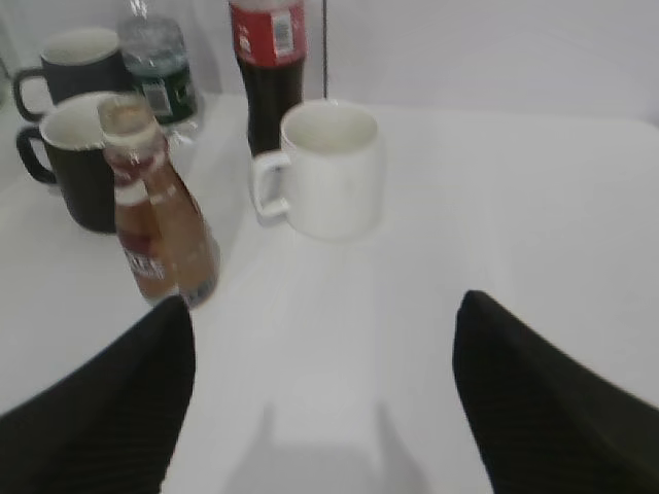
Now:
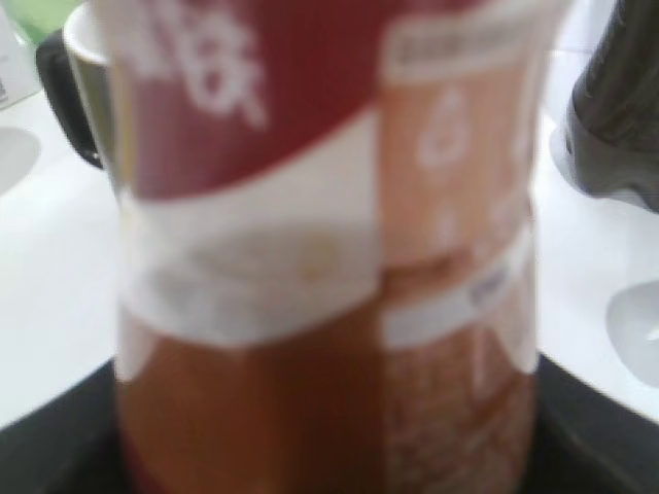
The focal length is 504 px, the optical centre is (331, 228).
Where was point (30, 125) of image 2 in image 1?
out of view
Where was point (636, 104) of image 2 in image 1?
[258, 135]
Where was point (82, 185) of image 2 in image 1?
[23, 199]
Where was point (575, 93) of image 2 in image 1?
[249, 129]
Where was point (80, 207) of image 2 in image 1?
[27, 209]
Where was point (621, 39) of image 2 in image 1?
[250, 111]
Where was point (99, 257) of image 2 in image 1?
[46, 226]
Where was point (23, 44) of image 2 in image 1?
out of view
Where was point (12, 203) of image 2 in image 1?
out of view
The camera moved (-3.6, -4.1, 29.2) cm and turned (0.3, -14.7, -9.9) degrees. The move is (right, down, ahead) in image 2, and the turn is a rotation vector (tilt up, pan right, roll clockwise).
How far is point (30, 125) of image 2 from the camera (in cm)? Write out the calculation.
Match in image 1: out of view, so can't triangulate
Estimated depth ~ 25.7 cm
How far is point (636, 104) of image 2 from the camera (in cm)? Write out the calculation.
Match in image 1: (258, 135)
Lens distortion: small
With the camera's turn undone = (258, 135) rotated by (-0.3, 14.7, 9.9) degrees = (404, 138)
Disparity in x = 404 - 636 = -232 px
Pixels from centre = 404 - 331 = 73 px
Depth = (focal length * move right - pixels from centre * move ahead) / disparity = (504 * (-3.6) - 73 * 29.2) / (-232) = (-1814.4 - 2131.6) / (-232) = -3946 / (-232) = 17.0 cm
